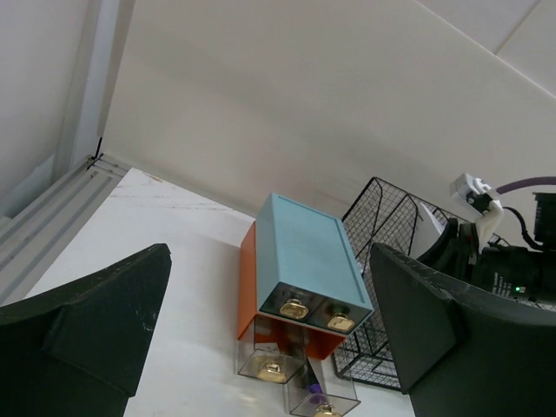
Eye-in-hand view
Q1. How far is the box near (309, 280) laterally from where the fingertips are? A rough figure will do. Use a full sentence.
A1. Seen from the wrist camera, the box near (309, 280) is offset from the fingertips by 2 in right.

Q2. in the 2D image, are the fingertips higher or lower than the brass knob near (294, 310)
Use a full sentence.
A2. The fingertips are higher in the 2D image.

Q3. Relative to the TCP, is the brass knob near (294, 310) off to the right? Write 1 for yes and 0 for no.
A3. 1

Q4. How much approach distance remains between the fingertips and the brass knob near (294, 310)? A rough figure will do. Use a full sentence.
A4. The axial distance from the jaws to the brass knob near (294, 310) is 5 in.

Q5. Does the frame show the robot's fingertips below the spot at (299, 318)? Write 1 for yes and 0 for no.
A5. 0.

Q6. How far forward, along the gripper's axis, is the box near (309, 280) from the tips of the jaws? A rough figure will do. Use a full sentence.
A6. Moving straight along its axis, the tool tip reaches the level of the box near (309, 280) after 6 in.

